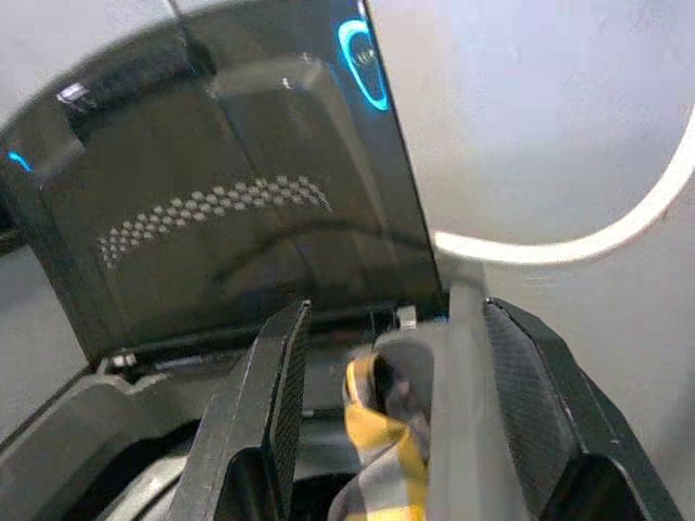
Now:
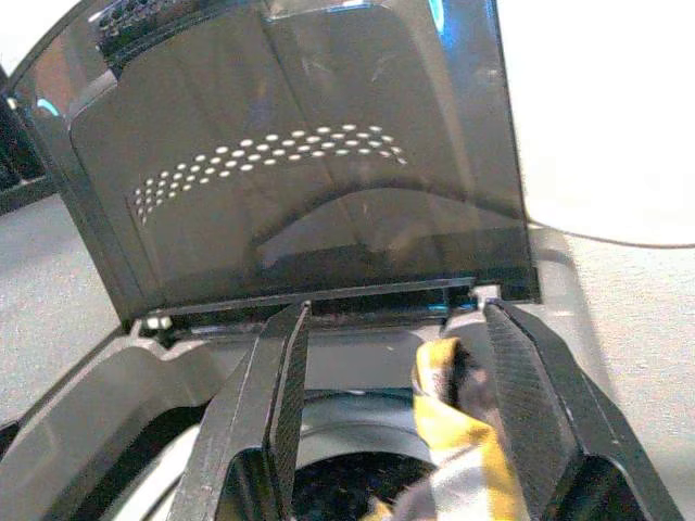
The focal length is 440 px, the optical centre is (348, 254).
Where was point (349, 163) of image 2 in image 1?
[285, 210]
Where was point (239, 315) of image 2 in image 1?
[199, 349]
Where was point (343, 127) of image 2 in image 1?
[278, 180]
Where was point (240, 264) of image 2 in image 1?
[198, 301]
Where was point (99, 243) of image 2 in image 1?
[68, 289]
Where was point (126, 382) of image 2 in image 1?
[92, 418]
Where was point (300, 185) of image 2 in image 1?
[247, 229]
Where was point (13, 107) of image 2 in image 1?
out of view
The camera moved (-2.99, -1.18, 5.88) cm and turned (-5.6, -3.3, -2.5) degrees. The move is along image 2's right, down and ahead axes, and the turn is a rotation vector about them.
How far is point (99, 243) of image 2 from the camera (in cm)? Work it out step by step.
Same point in image 1: (68, 289)
Lens distortion: small
With the camera's turn undone = (68, 289) rotated by (5.6, 3.3, 2.5) degrees = (103, 234)
Parallax in y = 234 - 243 = -9 px, too small to triangulate
Estimated depth ≈ 44.9 cm
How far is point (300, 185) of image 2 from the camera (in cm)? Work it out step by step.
Same point in image 1: (247, 229)
Lens distortion: small
With the camera's turn undone = (247, 229) rotated by (5.6, 3.3, 2.5) degrees = (275, 182)
Parallax in x = 275 - 300 = -25 px
Pixels from centre = 275 - 348 = -73 px
Depth = (focal length · move right - pixels from centre · move ahead) / parallax = (440 · (-2.99) - (-73) · 5.88) / (-25) = (-1315.6 - (-429.24)) / (-25) = -886.36 / (-25) = 35.5 cm
